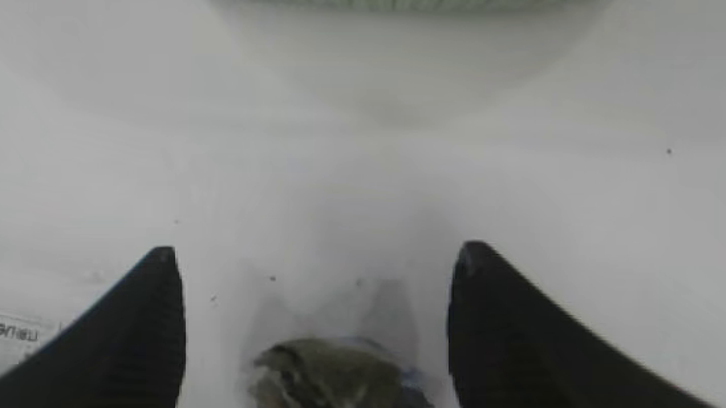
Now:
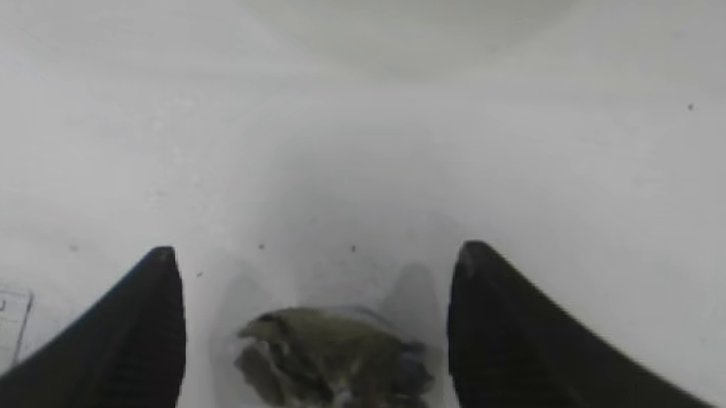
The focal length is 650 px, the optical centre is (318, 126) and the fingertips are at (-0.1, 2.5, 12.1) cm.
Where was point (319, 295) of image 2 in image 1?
[326, 326]
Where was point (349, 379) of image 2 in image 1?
[355, 405]
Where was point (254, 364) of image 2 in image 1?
[266, 392]
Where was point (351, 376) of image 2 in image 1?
[356, 402]
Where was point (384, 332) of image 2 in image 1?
[386, 362]
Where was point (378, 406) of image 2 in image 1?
out of view
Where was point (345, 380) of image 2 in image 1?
[351, 406]
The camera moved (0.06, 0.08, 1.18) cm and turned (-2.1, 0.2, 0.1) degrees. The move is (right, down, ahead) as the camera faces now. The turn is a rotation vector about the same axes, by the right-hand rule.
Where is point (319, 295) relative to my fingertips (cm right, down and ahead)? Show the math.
Match in image 1: (326, 326)
Lens distortion: small
With the camera's turn undone = (326, 326) rotated by (2.1, -0.2, -0.1) degrees = (324, 300)
Parallax in x = 324 - 319 = 5 px, too small to triangulate
Estimated depth ≈ 13.7 cm
Right of the camera = (x - centre x) × depth / focal length = (319 - 318) × 13.7 / 650 = 0.0 cm
Down from the camera = (y - centre y) × depth / focal length = (295 - 126) × 13.7 / 650 = 3.6 cm
Offset = (right, down, depth) - fingertips = (0.0, 3.6, 13.7) - (-0.1, 2.5, 12.1) = (0.1, 1.1, 1.6) cm
Is that point where the fingertips would close? maybe
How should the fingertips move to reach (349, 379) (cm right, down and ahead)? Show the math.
Match in image 1: (355, 405)
Lens distortion: small
With the camera's turn undone = (355, 405) rotated by (2.1, -0.2, -0.1) degrees = (353, 377)
Parallax in x = 353 - 349 = 4 px, too small to triangulate
Estimated depth ≈ 10.5 cm
Right of the camera = (x - centre x) × depth / focal length = (349 - 318) × 10.5 / 650 = 0.5 cm
Down from the camera = (y - centre y) × depth / focal length = (379 - 126) × 10.5 / 650 = 4.1 cm
Offset = (right, down, depth) - fingertips = (0.5, 4.1, 10.5) - (-0.1, 2.5, 12.1) = (0.6, 1.6, -1.6) cm
Is that point where the fingertips would close? yes
